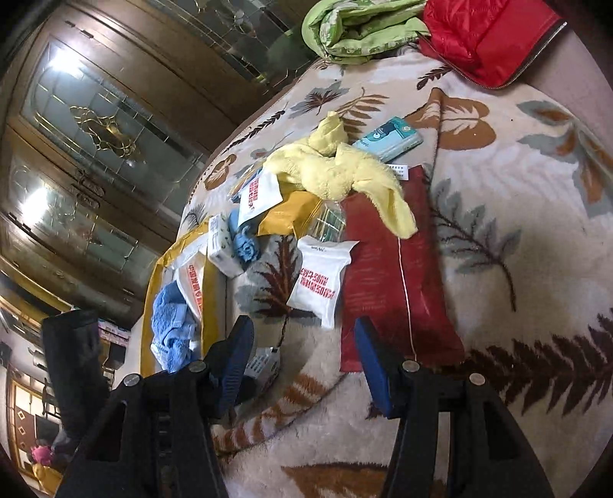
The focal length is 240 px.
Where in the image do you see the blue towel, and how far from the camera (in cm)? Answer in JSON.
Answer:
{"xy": [169, 321], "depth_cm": 25.6}

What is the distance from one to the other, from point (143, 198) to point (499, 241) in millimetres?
1509

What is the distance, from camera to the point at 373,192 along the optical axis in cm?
16.7

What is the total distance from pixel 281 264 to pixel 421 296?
0.161 m

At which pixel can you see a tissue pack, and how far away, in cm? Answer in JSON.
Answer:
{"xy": [220, 241], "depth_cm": 26.3}

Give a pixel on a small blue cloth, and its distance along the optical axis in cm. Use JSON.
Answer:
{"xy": [245, 245], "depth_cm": 27.1}

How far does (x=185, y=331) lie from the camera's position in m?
0.249

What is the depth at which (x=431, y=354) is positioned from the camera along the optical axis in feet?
0.372

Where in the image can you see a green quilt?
(356, 30)

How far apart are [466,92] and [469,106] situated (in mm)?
38

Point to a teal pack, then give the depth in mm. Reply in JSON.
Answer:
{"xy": [387, 139], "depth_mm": 211}

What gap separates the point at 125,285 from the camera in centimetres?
158.0

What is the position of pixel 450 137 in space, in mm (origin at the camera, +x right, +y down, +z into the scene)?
(154, -128, 189)

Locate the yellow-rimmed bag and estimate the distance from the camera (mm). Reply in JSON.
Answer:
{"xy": [210, 307], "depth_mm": 256}

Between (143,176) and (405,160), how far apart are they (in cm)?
133.3

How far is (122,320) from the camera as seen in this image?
191.5 centimetres

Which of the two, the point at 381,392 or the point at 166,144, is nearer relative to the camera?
the point at 381,392

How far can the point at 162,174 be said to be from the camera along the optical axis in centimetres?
105.7

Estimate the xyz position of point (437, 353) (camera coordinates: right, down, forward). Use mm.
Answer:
(77, 54, 112)

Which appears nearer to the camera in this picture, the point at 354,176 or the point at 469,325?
the point at 469,325

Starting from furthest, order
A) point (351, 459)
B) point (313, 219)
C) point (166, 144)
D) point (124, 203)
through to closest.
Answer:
point (124, 203) → point (166, 144) → point (313, 219) → point (351, 459)

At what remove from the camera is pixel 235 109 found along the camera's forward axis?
906 mm

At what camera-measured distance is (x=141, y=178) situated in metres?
1.030
